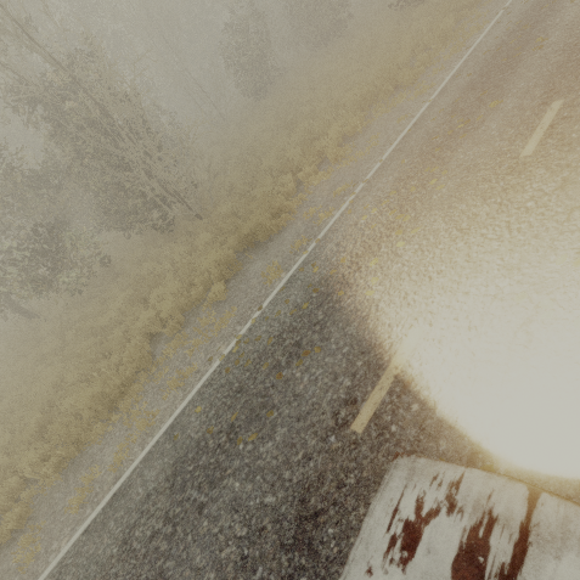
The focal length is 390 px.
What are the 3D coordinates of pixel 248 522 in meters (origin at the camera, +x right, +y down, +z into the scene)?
(-0.45, 2.59, 4.18)

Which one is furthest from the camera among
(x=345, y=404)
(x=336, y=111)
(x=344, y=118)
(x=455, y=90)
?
(x=336, y=111)

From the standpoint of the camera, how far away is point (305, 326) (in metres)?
6.22

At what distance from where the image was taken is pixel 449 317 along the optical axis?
4549mm

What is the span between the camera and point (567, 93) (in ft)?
21.3

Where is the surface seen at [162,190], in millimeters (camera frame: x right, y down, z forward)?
(-4058, -3162, 13288)

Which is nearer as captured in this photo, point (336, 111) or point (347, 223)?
point (347, 223)

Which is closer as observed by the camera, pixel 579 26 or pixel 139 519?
pixel 139 519

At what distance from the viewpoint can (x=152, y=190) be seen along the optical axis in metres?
15.7

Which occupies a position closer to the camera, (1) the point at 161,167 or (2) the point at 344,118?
(1) the point at 161,167

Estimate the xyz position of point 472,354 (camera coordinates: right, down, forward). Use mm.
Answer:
(1979, 701, 4012)

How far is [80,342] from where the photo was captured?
12.7 metres

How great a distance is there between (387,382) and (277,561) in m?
2.17

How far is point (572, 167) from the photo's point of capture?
203 inches

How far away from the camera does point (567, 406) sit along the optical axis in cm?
312

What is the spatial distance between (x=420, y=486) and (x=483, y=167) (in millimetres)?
5658

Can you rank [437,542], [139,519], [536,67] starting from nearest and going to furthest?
[437,542], [139,519], [536,67]

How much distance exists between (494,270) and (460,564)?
3.57 meters

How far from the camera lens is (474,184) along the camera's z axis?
20.3 feet

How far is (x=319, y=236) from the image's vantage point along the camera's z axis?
8384mm

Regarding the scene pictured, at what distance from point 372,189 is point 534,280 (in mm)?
4747

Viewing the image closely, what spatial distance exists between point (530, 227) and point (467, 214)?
1077 millimetres

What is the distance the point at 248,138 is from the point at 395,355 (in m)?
16.9
